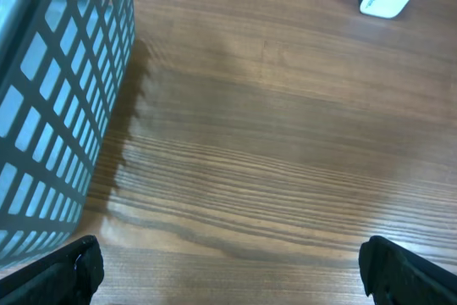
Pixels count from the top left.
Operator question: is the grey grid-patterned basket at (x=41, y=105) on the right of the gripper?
no
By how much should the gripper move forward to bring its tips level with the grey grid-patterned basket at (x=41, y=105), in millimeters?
109mm
